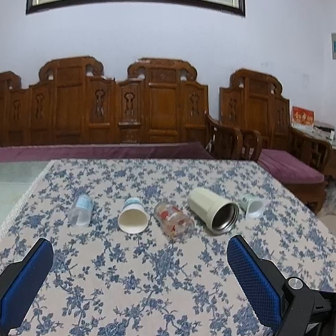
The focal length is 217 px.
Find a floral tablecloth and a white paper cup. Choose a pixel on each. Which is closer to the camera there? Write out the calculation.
Floral tablecloth: at (141, 291), depth ≈ 36.4 cm
White paper cup: at (133, 217), depth ≈ 50.8 cm
Compare the depths: 36.4 < 50.8
Closer: floral tablecloth
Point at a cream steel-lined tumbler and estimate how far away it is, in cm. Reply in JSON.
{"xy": [212, 210], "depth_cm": 48.7}
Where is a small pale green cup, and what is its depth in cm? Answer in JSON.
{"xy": [251, 206], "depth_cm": 56.0}
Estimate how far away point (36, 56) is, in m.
1.397
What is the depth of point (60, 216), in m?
0.566
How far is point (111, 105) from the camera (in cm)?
152.5
